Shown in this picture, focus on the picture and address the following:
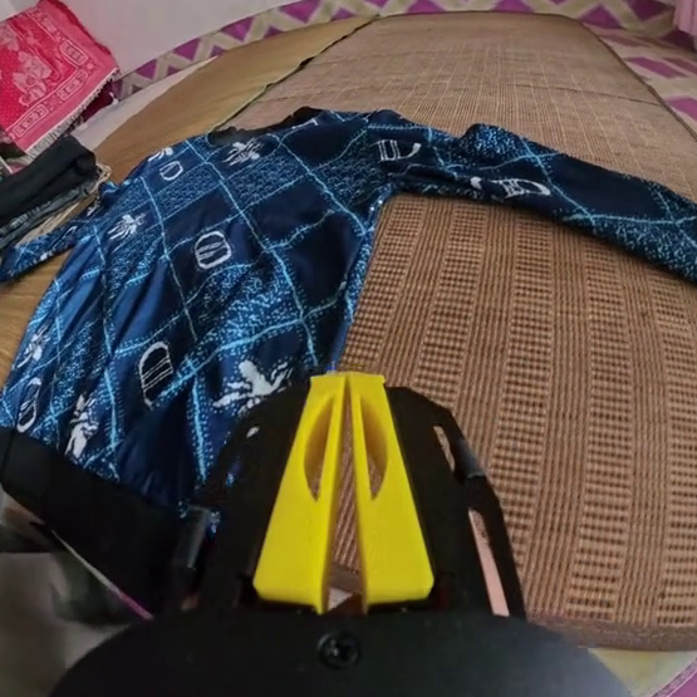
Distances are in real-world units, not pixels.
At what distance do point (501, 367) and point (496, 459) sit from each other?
0.295 feet

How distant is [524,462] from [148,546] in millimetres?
374

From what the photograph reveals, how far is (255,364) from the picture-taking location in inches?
15.09

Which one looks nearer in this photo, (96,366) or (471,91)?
(96,366)

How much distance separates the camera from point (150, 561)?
0.952 feet

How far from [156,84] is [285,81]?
6.439ft

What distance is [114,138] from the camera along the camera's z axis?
4.601 feet

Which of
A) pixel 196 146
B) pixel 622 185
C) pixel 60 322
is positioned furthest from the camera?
pixel 196 146

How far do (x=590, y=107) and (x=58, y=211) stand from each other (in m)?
1.493

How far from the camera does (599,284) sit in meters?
0.342

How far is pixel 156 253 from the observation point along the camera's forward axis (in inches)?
22.34

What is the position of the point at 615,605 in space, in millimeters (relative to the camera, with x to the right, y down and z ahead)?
(212, 197, 182)

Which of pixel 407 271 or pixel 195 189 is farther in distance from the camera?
pixel 195 189

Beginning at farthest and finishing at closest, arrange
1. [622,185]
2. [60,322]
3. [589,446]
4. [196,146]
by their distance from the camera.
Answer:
[196,146] → [60,322] → [622,185] → [589,446]

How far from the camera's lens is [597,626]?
7.03 inches

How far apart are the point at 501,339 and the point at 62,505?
567 mm

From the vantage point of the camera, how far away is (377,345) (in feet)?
1.211

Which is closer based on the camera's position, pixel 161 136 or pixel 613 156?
pixel 613 156

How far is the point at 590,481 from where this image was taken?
243 mm

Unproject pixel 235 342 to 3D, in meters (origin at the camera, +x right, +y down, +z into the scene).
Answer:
(-0.127, -0.008, 0.389)

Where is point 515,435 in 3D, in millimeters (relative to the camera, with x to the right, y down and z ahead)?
(146, 74, 285)

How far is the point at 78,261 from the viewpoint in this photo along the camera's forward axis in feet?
2.081

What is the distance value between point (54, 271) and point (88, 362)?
441 millimetres
